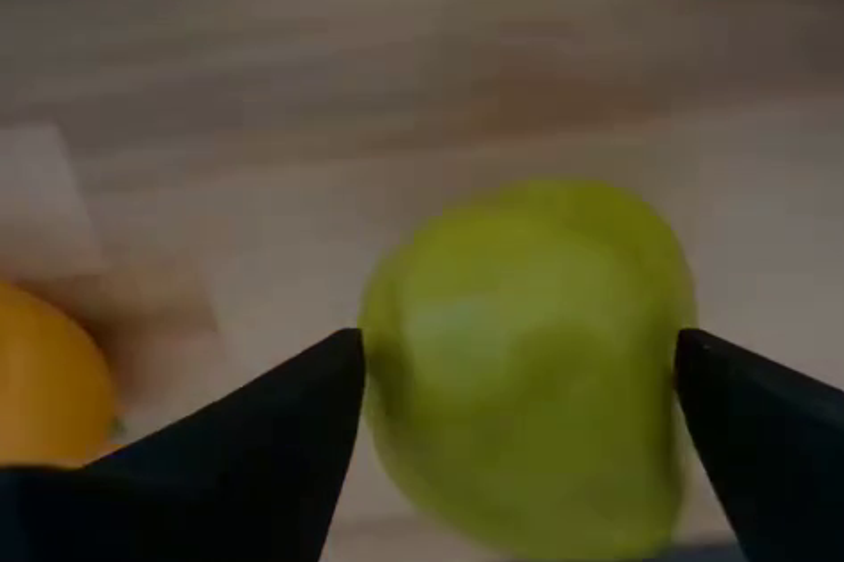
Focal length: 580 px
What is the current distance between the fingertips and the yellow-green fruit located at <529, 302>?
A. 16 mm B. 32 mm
A
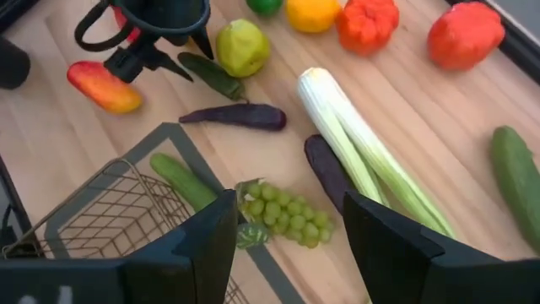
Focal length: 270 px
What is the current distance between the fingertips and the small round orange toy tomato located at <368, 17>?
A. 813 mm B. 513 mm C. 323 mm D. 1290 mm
C
